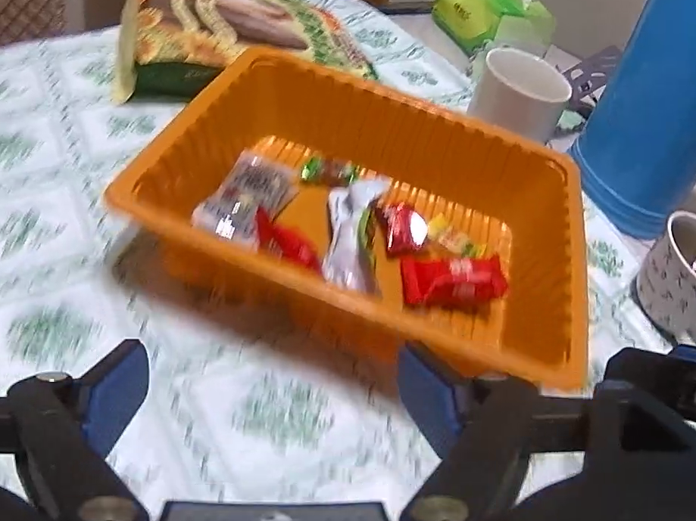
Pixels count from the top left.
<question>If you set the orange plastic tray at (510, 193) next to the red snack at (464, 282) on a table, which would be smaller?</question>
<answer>The red snack.</answer>
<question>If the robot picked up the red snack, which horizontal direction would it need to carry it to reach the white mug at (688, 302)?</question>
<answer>Right.</answer>
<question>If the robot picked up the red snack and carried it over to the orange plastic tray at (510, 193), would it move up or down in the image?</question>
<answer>Up.</answer>
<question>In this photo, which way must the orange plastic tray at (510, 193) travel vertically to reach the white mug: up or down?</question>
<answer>Down.</answer>
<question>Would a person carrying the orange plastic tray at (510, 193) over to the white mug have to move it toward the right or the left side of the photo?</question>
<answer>Right.</answer>
